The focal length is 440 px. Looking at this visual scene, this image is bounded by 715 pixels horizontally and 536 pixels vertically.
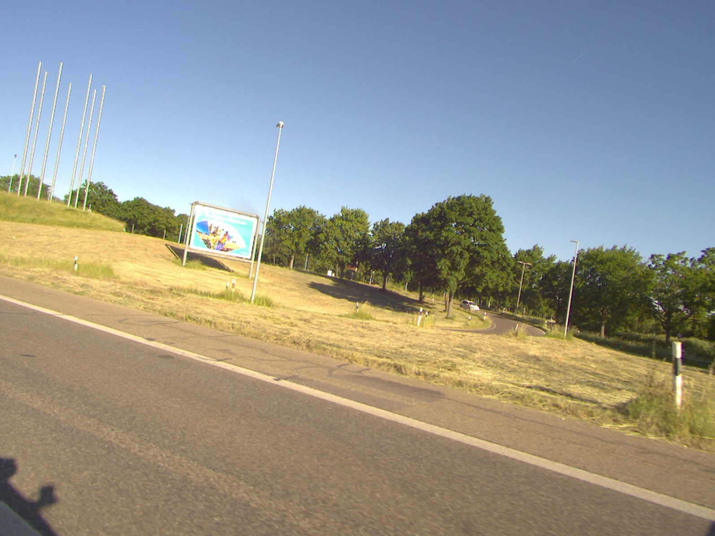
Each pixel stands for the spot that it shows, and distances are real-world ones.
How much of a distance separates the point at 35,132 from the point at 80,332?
73940mm

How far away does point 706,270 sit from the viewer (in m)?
51.5

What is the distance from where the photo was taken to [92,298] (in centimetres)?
1285

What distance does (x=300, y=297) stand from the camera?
171ft

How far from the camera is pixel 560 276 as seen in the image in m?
76.9

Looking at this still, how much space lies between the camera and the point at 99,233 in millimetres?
55539

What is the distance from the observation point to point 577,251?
231 feet

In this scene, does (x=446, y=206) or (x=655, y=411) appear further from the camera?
(x=446, y=206)

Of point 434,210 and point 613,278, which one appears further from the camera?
point 613,278

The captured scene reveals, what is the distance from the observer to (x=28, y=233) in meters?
46.3

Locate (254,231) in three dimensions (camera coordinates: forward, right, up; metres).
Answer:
(57.25, -13.41, 4.50)

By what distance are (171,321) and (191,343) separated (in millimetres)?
2693

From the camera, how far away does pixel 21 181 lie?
61361mm

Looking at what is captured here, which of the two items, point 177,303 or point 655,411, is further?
point 177,303

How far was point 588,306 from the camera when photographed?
62.4 meters

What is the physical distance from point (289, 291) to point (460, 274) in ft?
70.9

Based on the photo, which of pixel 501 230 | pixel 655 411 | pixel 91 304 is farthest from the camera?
pixel 501 230

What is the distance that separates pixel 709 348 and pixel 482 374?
241ft

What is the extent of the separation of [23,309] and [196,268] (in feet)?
154

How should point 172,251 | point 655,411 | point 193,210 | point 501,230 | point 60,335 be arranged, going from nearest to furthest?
point 655,411
point 60,335
point 501,230
point 193,210
point 172,251

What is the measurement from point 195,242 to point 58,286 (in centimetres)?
4145

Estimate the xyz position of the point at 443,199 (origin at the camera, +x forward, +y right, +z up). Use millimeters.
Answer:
(53480, 10445, 7860)

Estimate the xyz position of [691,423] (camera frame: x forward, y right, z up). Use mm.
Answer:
(5970, 4537, -2035)
